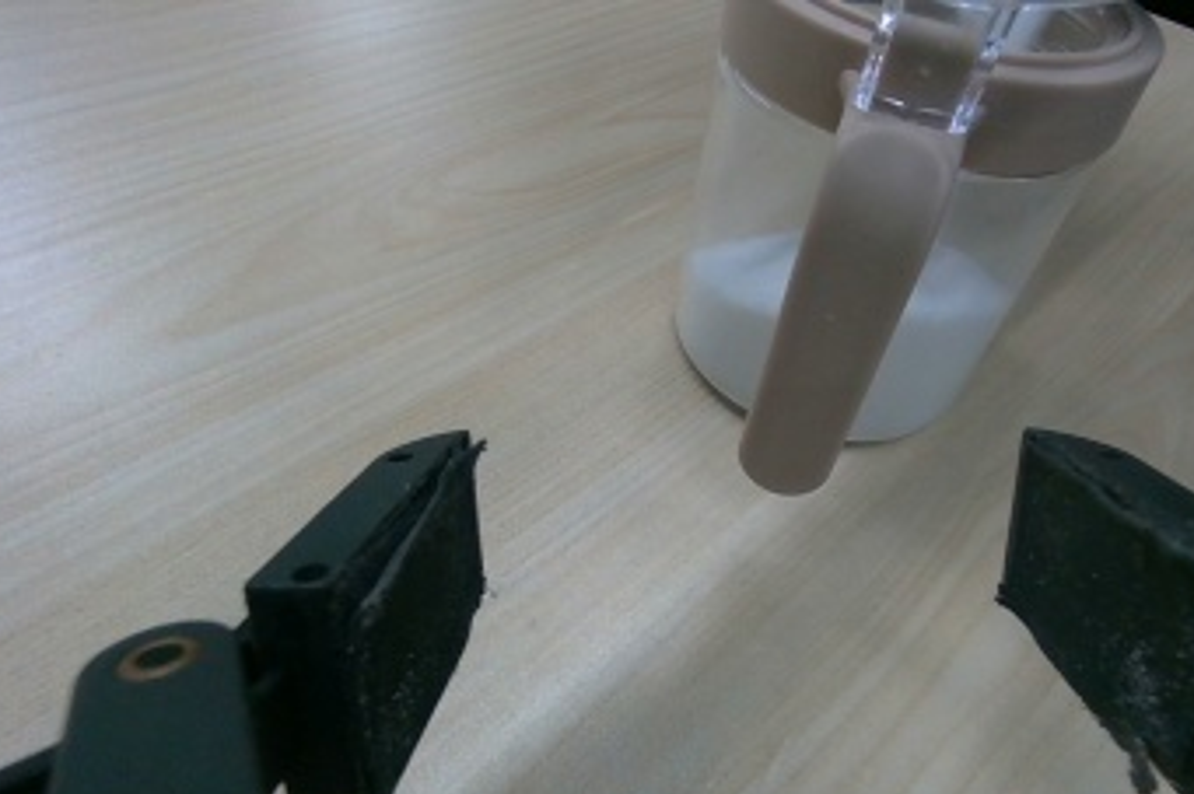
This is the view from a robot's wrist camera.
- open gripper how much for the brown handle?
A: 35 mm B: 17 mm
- B
